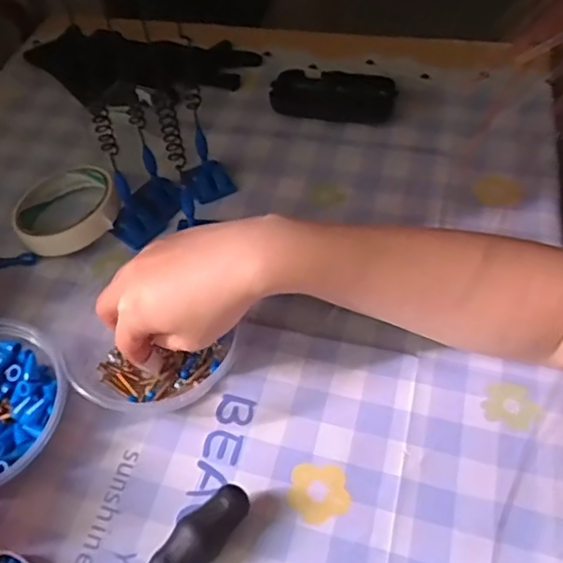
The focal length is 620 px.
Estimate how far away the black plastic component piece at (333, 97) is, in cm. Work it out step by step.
Edge pixels: (269, 94), (398, 100)
True span ≈ 11.9 cm
Span in pixels = √((398 − 269)² + (100 − 94)²) = 129 px
Depth = focal length × true span / span in pixels = 620 × 11.9 / 129 = 57.2 cm
